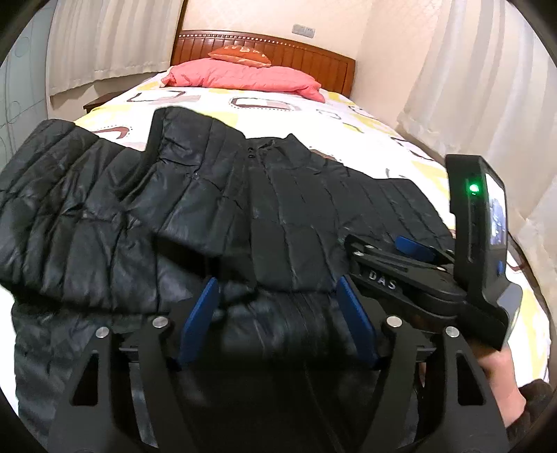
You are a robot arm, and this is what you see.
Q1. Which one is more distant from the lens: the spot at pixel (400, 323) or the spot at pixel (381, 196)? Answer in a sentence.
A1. Looking at the spot at pixel (400, 323) and the spot at pixel (381, 196), the one further back is the spot at pixel (381, 196).

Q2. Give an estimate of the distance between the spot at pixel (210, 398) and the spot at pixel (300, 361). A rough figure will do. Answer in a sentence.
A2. From the spot at pixel (210, 398) to the spot at pixel (300, 361) it is 7 cm.

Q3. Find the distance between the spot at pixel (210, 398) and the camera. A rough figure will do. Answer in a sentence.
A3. The distance between the lens and the spot at pixel (210, 398) is 10 cm.

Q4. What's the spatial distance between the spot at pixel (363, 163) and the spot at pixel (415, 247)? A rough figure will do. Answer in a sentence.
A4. The distance of the spot at pixel (363, 163) from the spot at pixel (415, 247) is about 30 cm.

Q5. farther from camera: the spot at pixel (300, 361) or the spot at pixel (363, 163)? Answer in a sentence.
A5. Comparing how far the spot at pixel (300, 361) and the spot at pixel (363, 163) are from the camera, the farther is the spot at pixel (363, 163).

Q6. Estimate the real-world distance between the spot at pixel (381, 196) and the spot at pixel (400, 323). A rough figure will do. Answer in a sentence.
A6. From the spot at pixel (381, 196) to the spot at pixel (400, 323) it is 26 cm.

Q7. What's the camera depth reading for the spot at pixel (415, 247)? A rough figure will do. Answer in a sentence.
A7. The camera is separated from the spot at pixel (415, 247) by 19 cm.

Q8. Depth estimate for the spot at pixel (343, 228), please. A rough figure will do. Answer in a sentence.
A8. In camera coordinates, the spot at pixel (343, 228) has a depth of 23 cm.

